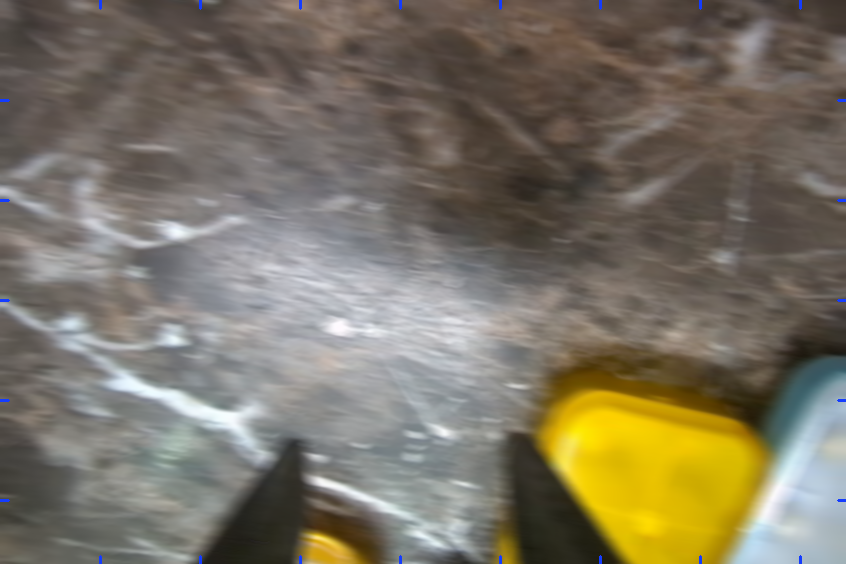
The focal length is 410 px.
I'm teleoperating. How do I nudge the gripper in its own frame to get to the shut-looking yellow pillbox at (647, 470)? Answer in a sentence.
The end effector reaches the shut-looking yellow pillbox at (647, 470) with its fingertips after moving 3.0 inches right, 1.5 inches down and 0.9 inches forward.

